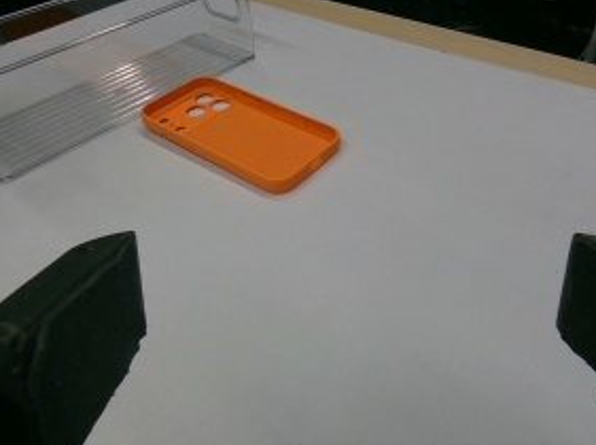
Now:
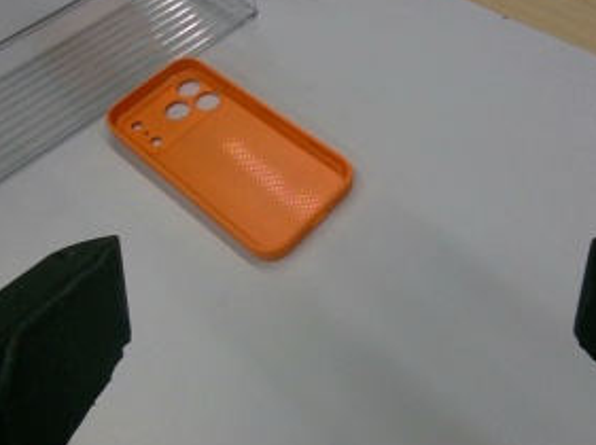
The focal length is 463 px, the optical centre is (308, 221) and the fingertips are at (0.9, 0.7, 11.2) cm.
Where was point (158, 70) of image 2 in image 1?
[181, 84]
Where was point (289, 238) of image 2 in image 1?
[293, 173]
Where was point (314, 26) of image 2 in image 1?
[300, 62]
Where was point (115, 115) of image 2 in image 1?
[148, 111]
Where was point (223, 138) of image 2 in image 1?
[234, 124]
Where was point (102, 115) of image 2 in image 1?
[132, 118]
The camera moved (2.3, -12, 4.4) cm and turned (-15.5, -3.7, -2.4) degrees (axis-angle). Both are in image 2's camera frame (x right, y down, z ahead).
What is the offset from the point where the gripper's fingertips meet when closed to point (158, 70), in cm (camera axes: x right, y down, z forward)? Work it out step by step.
In image 1: (181, 84)
Lens distortion: small
Without the rotation = (181, 84) rotated by (15.5, 3.7, 2.4) degrees = (208, -70)
Disparity in y = -70 - 70 = -140 px
Pixels from centre = -70 - 221 = -291 px
Depth = (focal length × move down - pixels from centre × move ahead) / disparity = (463 × (-12) - (-291) × 4.4) / (-140) = (-5556 - (-1280.4)) / (-140) = -4275.6 / (-140) = 30.5 cm
Right of the camera = (x - centre x) × depth / focal length = (158 - 308) × 30.5 / 463 = -9.9 cm
Down from the camera = (y - centre y) × depth / focal length = (70 - 221) × 30.5 / 463 = -9.9 cm
Offset = (right, down, depth) - fingertips = (-9.9, -9.9, 30.5) - (0.9, 0.7, 11.2) = (-10.8, -10.6, 19.3) cm
If I closed now, would that point be between the fingertips? no
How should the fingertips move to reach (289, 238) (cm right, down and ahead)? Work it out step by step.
In image 1: (293, 173)
Lens distortion: small
Without the rotation = (293, 173) rotated by (15.5, 3.7, 2.4) degrees = (328, 39)
Disparity in y = 39 - 238 = -199 px
Pixels from centre = 39 - 221 = -182 px
Depth = (focal length × move down - pixels from centre × move ahead) / disparity = (463 × (-12) - (-182) × 4.4) / (-199) = (-5556 - (-800.8)) / (-199) = -4755.2 / (-199) = 23.9 cm
Right of the camera = (x - centre x) × depth / focal length = (289 - 308) × 23.9 / 463 = -1.0 cm
Down from the camera = (y - centre y) × depth / focal length = (238 - 221) × 23.9 / 463 = 0.9 cm
Offset = (right, down, depth) - fingertips = (-1.0, 0.9, 23.9) - (0.9, 0.7, 11.2) = (-1.9, 0.2, 12.7) cm
If I closed now, would that point be between the fingertips? no
